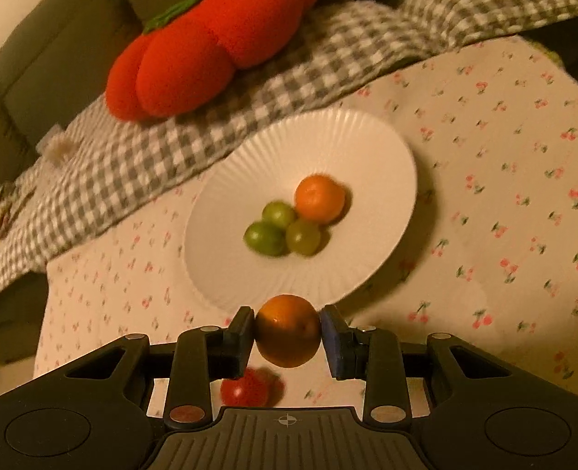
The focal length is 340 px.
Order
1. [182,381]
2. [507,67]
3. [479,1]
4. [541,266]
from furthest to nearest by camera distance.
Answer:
1. [479,1]
2. [507,67]
3. [541,266]
4. [182,381]

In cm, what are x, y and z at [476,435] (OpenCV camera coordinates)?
(3.3, 3.6, 4.7)

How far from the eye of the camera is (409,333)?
215 millimetres

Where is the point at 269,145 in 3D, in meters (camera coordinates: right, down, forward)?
(-0.020, -0.092, 0.344)

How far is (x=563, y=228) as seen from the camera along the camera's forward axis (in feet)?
0.627

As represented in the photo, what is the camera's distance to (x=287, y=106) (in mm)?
381

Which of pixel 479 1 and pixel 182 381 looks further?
pixel 479 1

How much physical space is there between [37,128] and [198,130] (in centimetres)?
87.5

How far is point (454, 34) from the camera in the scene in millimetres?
323

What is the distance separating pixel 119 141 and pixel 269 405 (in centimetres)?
44.0

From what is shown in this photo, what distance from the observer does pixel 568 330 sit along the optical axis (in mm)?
158

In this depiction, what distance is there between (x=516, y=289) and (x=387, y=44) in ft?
0.989

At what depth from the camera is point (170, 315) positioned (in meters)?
0.324

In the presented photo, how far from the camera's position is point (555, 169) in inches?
8.42

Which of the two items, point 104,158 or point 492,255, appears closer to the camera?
point 492,255

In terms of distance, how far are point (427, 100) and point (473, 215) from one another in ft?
0.491

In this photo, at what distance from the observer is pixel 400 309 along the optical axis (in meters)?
0.226

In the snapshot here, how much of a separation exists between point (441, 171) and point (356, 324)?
0.148m

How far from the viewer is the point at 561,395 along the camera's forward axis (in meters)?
0.051

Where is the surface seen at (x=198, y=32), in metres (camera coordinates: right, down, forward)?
(-0.108, -0.241, 0.347)

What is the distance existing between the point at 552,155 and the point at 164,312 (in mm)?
393

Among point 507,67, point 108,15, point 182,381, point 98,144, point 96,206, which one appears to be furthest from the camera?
point 108,15

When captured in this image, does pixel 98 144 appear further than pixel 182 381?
Yes
